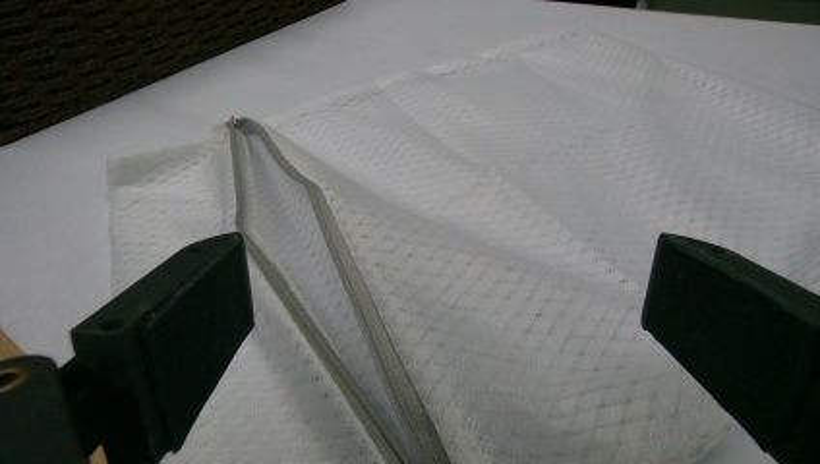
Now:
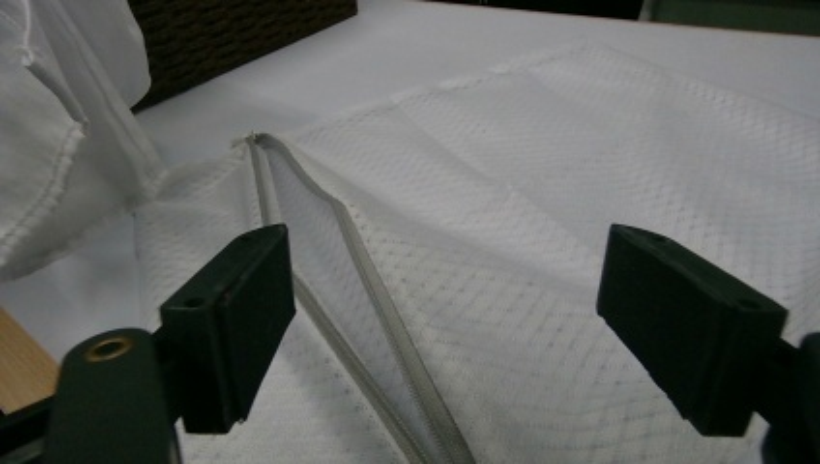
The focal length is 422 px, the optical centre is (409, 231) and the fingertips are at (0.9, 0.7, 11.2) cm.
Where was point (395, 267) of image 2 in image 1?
[370, 251]
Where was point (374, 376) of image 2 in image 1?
[346, 362]
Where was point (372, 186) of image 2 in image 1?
[353, 171]
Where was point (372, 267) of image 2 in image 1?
[346, 252]
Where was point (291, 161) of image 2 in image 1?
[270, 146]
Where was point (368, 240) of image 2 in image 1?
[343, 223]
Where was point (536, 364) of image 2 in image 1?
[512, 350]
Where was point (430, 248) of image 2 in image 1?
[408, 231]
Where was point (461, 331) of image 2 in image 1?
[435, 316]
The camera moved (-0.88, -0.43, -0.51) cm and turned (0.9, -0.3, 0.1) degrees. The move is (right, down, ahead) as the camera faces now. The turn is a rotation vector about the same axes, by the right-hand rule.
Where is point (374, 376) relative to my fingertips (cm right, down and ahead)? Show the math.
Match in image 1: (346, 362)
Lens distortion: small
With the camera's turn undone = (346, 362) rotated by (-0.9, 0.3, -0.1) degrees = (348, 369)
Disparity in x = 348 - 374 = -26 px
Pixels from centre = 348 - 409 = -61 px
Depth = (focal length · move right - pixels from centre · move ahead) / disparity = (422 · (-0.88) - (-61) · (-0.51)) / (-26) = (-371.36 - 31.11) / (-26) = -402.47 / (-26) = 15.5 cm
Right of the camera = (x - centre x) · depth / focal length = (374 - 409) · 15.5 / 422 = -1.3 cm
Down from the camera = (y - centre y) · depth / focal length = (376 - 231) · 15.5 / 422 = 5.3 cm
From the fingertips = (right, down, depth) - fingertips = (-1.3, 5.3, 15.5) - (0.9, 0.7, 11.2) = (-2.2, 4.6, 4.3) cm
Between the fingers? no
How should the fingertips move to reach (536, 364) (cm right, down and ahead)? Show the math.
Match in image 1: (512, 350)
Lens distortion: small
With the camera's turn undone = (512, 350) rotated by (-0.9, 0.3, -0.1) degrees = (515, 357)
Disparity in x = 515 - 536 = -21 px
Pixels from centre = 515 - 409 = 106 px
Depth = (focal length · move right - pixels from centre · move ahead) / disparity = (422 · (-0.88) - 106 · (-0.51)) / (-21) = (-371.36 - (-54.06)) / (-21) = -317.3 / (-21) = 15.1 cm
Right of the camera = (x - centre x) · depth / focal length = (536 - 409) · 15.1 / 422 = 4.5 cm
Down from the camera = (y - centre y) · depth / focal length = (364 - 231) · 15.1 / 422 = 4.8 cm
From the fingertips = (right, down, depth) - fingertips = (4.5, 4.8, 15.1) - (0.9, 0.7, 11.2) = (3.6, 4.1, 3.9) cm
Between the fingers? no
